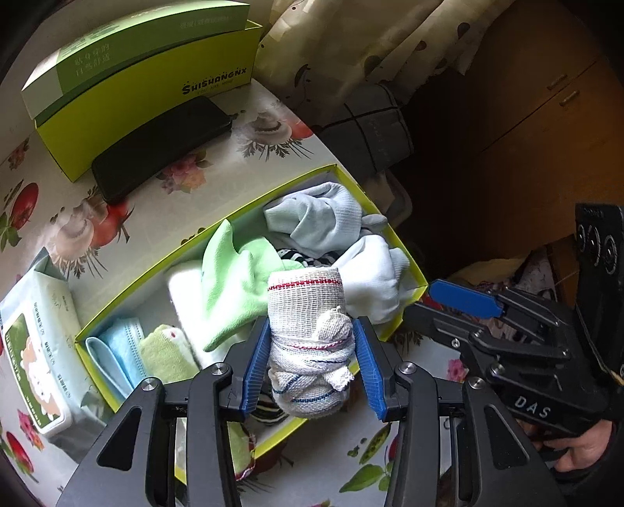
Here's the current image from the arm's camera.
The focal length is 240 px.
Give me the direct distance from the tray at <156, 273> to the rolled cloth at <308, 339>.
Close to 12.4cm.
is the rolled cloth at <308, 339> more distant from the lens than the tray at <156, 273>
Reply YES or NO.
NO
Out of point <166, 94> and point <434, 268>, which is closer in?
It's point <166, 94>.
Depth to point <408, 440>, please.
It's roughly 4.7cm from the lens.
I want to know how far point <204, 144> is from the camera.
The camera is 21.9cm from point <204, 144>.
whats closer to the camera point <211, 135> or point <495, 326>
Point <211, 135>, by the look of it.
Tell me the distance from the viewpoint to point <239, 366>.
It's roughly 7.9cm from the lens.
